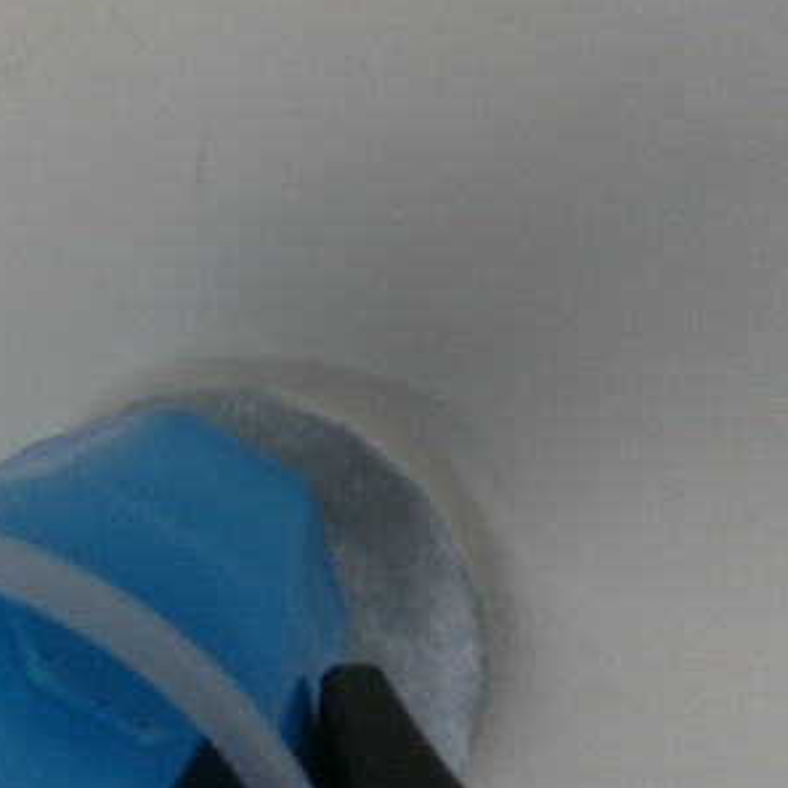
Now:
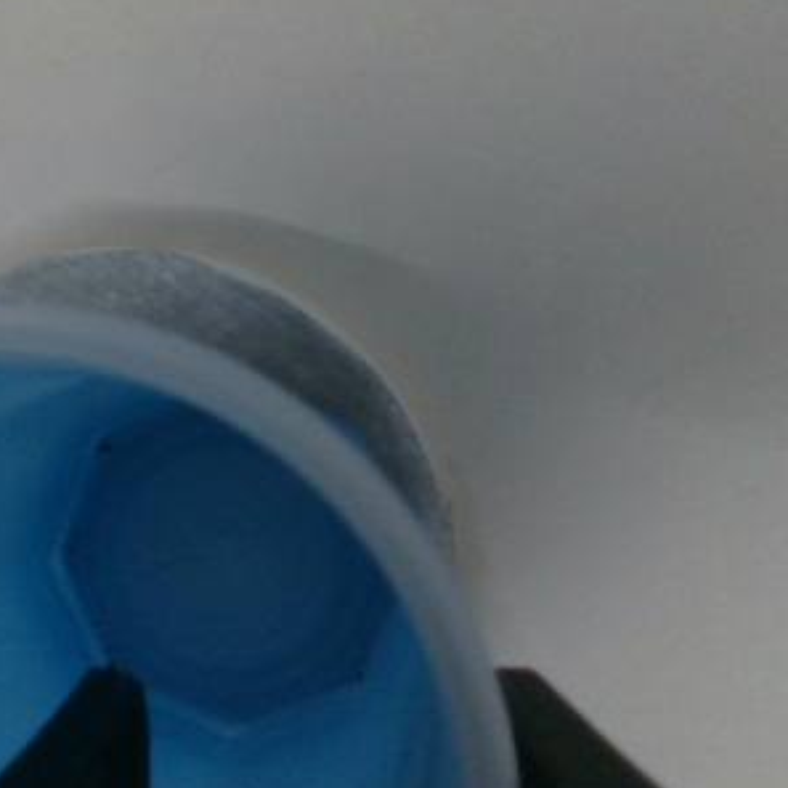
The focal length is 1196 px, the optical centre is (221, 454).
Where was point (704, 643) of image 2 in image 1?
[695, 711]
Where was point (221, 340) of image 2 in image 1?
[293, 460]
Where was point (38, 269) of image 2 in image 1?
[145, 402]
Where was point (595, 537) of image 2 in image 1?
[602, 622]
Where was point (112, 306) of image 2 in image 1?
[205, 432]
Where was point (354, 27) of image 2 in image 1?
[398, 215]
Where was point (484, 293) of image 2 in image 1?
[506, 422]
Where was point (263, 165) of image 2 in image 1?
[327, 321]
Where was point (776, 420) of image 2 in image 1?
[746, 526]
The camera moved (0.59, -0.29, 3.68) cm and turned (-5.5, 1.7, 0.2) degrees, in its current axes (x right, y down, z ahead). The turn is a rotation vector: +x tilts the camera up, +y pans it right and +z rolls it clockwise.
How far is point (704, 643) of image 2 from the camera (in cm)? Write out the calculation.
Match in image 1: (695, 711)
Lens distortion: small
Without the rotation = (695, 711) rotated by (5.5, -1.7, -0.2) degrees = (648, 589)
Disparity in x = 648 - 704 = -56 px
Pixels from centre = 648 - 221 = 427 px
Depth = (focal length * move right - pixels from centre * move ahead) / disparity = (1196 * 0.59 - 427 * 3.68) / (-56) = (705.64 - 1571.36) / (-56) = -865.72 / (-56) = 15.5 cm
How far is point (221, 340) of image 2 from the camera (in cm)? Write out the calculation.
Match in image 1: (293, 460)
Lens distortion: small
Without the rotation = (293, 460) rotated by (5.5, -1.7, -0.2) degrees = (257, 345)
Disparity in x = 257 - 221 = 36 px
Pixels from centre = 257 - 221 = 36 px
Depth = (focal length * move right - pixels from centre * move ahead) / disparity = (1196 * 0.59 - 36 * 3.68) / 36 = (705.64 - 132.48) / 36 = 573.16 / 36 = 15.9 cm
